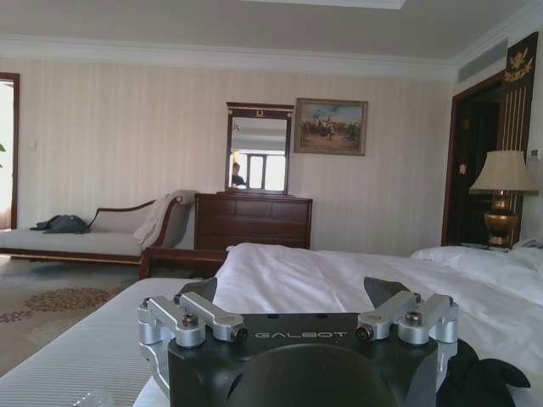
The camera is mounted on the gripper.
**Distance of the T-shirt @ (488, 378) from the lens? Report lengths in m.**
Close to 0.50 metres.

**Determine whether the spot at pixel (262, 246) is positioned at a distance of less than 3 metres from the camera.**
Yes

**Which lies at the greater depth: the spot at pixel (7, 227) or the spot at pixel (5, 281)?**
I'd go with the spot at pixel (7, 227).

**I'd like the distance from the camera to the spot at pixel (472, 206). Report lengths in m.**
Roughly 3.65 metres.

